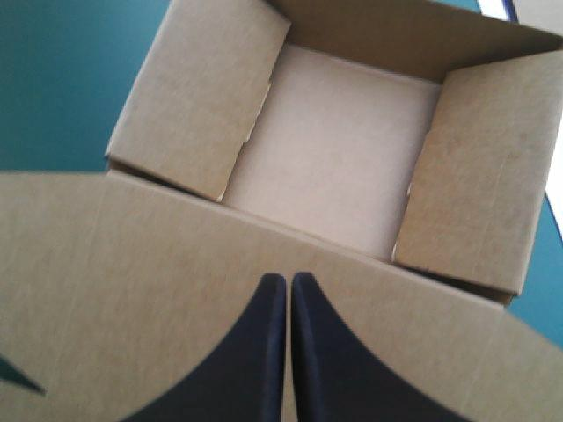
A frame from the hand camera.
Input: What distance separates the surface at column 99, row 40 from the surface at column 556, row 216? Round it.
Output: 46 centimetres
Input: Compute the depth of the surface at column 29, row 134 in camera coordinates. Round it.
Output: 42 centimetres
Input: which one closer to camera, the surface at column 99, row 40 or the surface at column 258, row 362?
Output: The surface at column 258, row 362
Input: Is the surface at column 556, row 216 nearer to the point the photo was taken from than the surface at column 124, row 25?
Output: Yes
